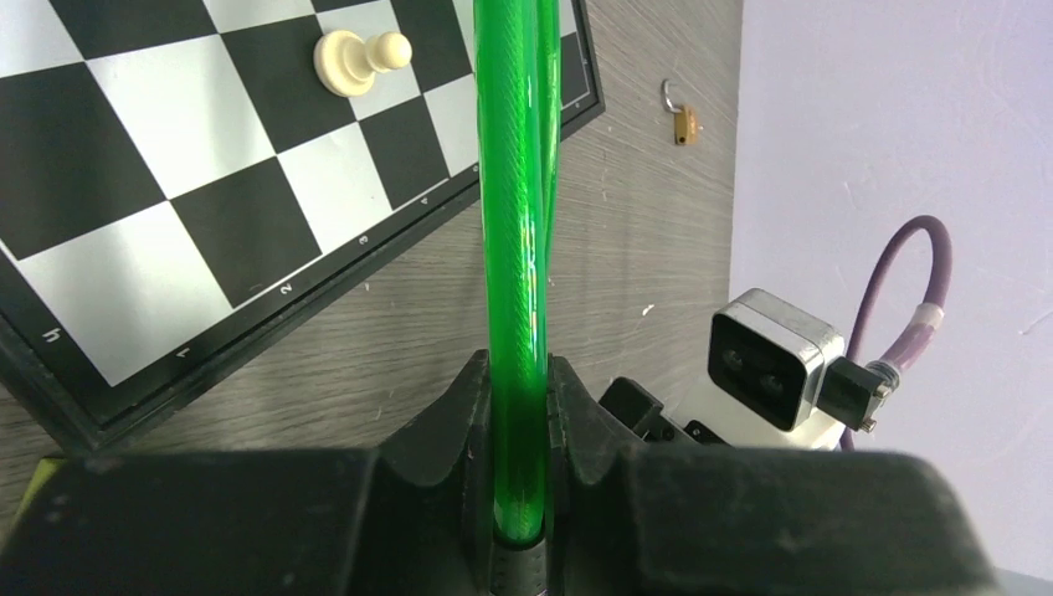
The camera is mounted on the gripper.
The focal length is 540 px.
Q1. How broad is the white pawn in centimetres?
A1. 1.7 cm

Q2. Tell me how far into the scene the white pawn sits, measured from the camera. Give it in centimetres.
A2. 17.2 cm

